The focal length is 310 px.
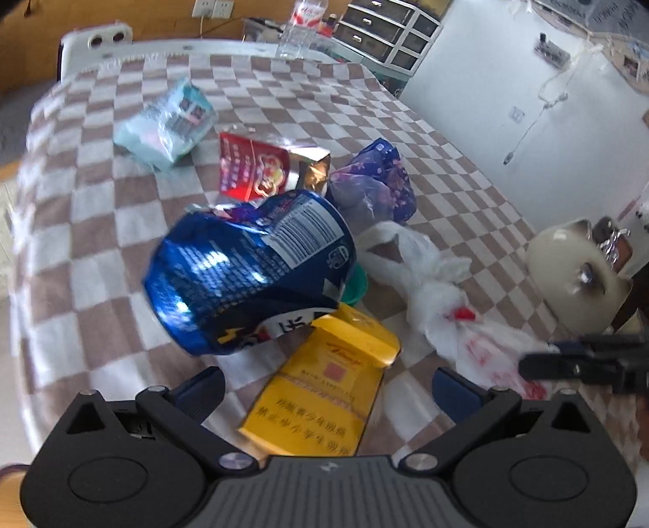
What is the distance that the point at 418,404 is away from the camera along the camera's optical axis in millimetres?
186

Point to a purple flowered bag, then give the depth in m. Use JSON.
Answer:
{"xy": [375, 183], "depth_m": 0.226}

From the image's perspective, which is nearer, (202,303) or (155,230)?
(202,303)

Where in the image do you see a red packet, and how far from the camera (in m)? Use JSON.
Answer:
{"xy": [254, 170], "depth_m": 0.225}

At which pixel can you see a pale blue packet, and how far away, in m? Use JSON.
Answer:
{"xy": [169, 124], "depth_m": 0.232}

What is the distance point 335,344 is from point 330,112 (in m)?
0.395

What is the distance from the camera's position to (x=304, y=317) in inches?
5.93

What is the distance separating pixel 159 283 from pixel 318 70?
58.4 centimetres

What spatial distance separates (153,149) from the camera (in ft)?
0.771

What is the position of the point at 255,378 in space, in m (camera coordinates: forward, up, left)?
(0.162, -0.062, 0.038)

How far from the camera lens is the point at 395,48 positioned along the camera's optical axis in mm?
952

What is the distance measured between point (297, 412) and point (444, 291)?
0.125 m

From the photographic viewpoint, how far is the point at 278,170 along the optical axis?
0.218 metres

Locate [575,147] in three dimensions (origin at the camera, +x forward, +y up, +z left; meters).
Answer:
(0.736, 0.412, -0.813)

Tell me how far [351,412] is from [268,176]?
16.9cm

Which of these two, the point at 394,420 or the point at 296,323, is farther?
the point at 394,420

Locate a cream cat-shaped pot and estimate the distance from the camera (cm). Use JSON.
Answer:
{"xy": [577, 276], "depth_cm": 30.5}

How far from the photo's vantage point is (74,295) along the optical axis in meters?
0.147

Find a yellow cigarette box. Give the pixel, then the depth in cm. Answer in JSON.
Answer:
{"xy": [324, 393], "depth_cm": 14.1}

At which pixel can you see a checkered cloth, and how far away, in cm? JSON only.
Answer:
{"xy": [97, 208], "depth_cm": 19.2}

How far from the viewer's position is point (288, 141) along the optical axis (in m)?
0.213

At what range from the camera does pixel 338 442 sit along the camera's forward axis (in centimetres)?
12.3

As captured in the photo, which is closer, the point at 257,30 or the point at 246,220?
the point at 246,220
